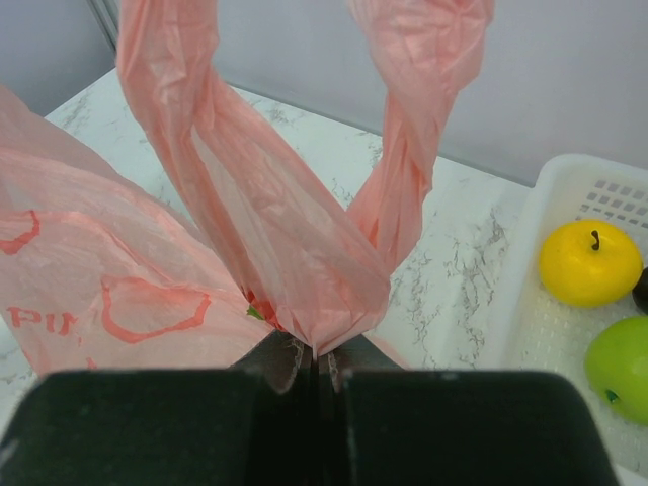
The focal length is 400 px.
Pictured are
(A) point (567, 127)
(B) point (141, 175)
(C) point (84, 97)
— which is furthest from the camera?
(C) point (84, 97)

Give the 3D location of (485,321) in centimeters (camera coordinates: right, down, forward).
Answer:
(15.9, 7.6, 38.3)

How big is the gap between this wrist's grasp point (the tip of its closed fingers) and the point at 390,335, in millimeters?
249

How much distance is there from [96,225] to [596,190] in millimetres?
405

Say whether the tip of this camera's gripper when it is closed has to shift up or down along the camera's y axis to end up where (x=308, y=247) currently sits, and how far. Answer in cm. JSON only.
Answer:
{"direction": "up", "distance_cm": 2.0}

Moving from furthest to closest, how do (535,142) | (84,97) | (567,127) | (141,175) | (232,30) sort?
(84,97) → (232,30) → (141,175) → (535,142) → (567,127)

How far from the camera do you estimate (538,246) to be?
1.151ft

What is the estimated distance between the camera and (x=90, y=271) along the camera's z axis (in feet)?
0.63

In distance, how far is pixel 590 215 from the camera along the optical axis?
378mm

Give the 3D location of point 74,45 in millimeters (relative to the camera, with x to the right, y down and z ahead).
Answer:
(-411, -330, 649)

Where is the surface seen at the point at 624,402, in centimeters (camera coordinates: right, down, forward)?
(22.6, 11.9, 29.3)

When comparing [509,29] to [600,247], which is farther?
[509,29]

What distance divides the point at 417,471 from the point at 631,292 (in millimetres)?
449

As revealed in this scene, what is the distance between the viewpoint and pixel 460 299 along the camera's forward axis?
39.7 cm

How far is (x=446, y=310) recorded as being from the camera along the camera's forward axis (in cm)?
39.2

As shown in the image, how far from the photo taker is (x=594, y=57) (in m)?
0.36

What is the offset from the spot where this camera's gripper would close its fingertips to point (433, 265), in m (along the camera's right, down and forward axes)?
(0.121, 0.003, 0.272)

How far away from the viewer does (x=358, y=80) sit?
1.688ft

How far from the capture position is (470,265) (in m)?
0.42

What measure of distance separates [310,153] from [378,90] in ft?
0.39

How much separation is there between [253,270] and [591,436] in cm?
6.7

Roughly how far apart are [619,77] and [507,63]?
0.10 meters

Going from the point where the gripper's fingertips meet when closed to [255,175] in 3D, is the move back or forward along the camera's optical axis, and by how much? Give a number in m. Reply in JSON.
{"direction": "back", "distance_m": 0.070}

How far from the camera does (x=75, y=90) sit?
0.68 metres

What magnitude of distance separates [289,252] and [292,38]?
0.51 m

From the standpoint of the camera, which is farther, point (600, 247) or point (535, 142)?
point (535, 142)

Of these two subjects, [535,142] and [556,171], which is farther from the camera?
[535,142]
